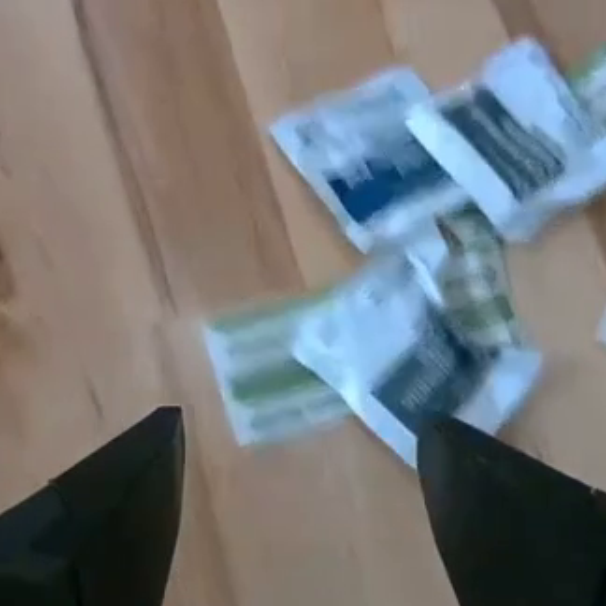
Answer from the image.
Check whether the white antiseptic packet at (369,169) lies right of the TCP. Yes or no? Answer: Yes.
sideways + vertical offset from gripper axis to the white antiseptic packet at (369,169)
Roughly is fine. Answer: The gripper should go 2 cm to the right and 4 cm up.
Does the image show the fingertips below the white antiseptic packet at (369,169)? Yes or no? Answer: Yes.
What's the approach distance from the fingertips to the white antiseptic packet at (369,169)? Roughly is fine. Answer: I'd say 8 cm.
